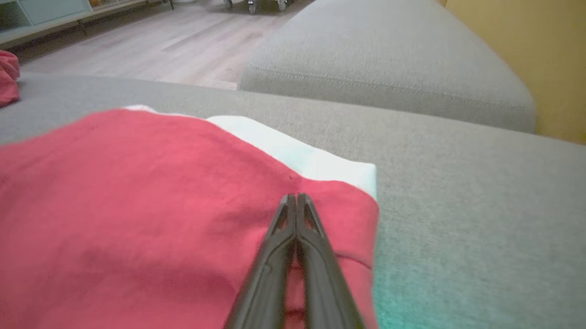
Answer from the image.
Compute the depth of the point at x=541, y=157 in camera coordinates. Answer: 19.4 cm
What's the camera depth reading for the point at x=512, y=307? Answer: 10.0 cm
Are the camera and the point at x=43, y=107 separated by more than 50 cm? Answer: no
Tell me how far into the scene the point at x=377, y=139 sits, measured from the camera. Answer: 19.5 cm
